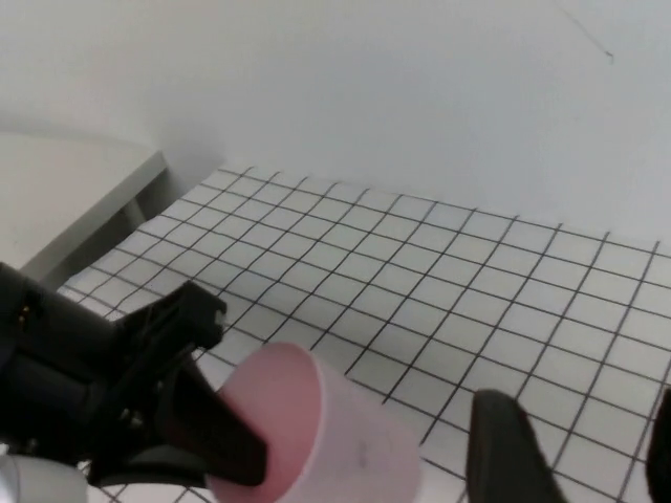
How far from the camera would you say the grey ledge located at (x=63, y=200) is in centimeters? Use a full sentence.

The camera sees the grey ledge located at (x=63, y=200) at a depth of 88.1cm.

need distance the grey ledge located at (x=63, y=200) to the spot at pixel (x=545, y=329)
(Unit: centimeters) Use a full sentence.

The real-world distance between the grey ledge located at (x=63, y=200) and the spot at pixel (x=545, y=329) is approximately 65.8cm.

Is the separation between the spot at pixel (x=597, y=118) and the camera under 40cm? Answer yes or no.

No

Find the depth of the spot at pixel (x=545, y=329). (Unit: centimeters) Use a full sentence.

The estimated depth of the spot at pixel (x=545, y=329) from the camera is 57.4cm.

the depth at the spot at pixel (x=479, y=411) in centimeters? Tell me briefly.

The depth of the spot at pixel (x=479, y=411) is 10.5cm.

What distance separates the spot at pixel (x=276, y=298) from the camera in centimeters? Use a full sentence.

The estimated depth of the spot at pixel (x=276, y=298) from the camera is 66.9cm.

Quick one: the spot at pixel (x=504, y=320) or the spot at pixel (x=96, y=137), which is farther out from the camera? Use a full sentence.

Comparing the spot at pixel (x=504, y=320) and the spot at pixel (x=96, y=137), the more distant object is the spot at pixel (x=96, y=137).

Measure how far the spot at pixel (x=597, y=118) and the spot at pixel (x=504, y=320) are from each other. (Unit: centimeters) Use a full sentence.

Measured point to point, the spot at pixel (x=597, y=118) and the spot at pixel (x=504, y=320) are 20.3cm apart.

